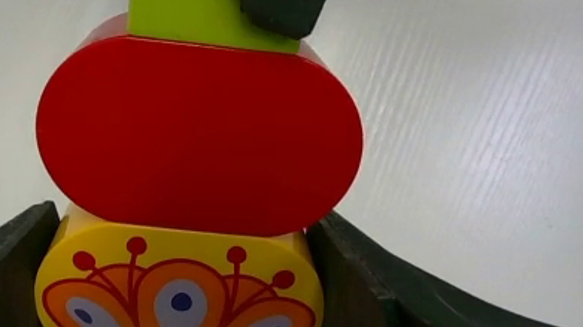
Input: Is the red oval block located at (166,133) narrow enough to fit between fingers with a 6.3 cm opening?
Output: Yep
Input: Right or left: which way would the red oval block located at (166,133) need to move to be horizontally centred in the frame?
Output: right
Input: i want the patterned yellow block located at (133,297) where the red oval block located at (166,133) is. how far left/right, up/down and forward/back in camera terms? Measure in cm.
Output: 0.8 to the right, 3.4 up, 1.2 back
